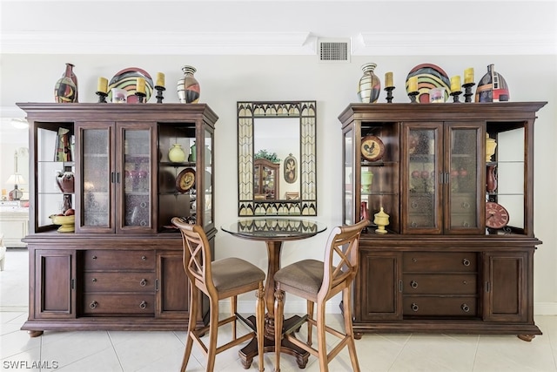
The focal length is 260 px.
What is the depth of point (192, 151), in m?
2.551
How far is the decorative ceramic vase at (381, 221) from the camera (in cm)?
235.2
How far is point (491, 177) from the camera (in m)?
2.396
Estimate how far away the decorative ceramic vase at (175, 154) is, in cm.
243.2
